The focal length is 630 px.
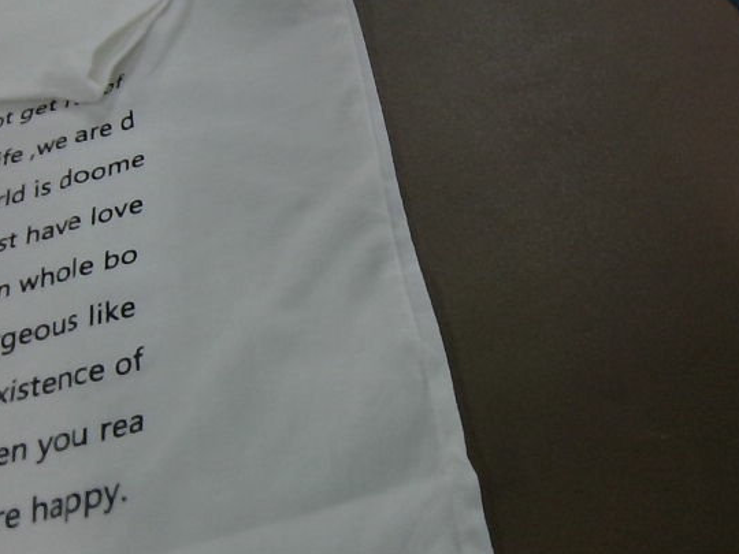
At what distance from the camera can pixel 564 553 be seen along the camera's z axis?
17.4cm

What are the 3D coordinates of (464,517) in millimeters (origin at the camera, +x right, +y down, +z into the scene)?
(28, 70, 182)

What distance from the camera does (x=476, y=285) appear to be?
21.2 centimetres

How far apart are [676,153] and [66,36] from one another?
27.3cm

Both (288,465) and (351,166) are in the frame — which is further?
(351,166)

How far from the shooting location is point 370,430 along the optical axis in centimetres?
19.8

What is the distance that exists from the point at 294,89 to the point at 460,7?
77mm

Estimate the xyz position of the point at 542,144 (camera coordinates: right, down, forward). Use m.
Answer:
(0.063, -0.048, 0.228)

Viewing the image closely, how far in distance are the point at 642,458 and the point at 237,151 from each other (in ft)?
0.61

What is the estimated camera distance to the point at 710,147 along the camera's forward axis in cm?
21.3

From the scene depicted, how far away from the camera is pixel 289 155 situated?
0.25 meters

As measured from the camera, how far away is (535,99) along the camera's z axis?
237mm

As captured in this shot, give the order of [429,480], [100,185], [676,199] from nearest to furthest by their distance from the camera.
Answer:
1. [429,480]
2. [676,199]
3. [100,185]

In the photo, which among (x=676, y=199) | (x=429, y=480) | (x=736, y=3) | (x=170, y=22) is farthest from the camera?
(x=170, y=22)

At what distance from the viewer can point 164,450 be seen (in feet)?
0.70

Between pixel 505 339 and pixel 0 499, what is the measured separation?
0.594 ft

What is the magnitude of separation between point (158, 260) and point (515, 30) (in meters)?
0.17

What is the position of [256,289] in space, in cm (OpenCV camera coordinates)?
(-4.1, 0.4, 23.0)

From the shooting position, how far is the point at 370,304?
0.22 meters

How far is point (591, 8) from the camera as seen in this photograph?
0.814ft

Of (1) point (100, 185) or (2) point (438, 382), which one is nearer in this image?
(2) point (438, 382)

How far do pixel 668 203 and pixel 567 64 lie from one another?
2.70 inches

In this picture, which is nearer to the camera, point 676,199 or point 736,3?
point 676,199
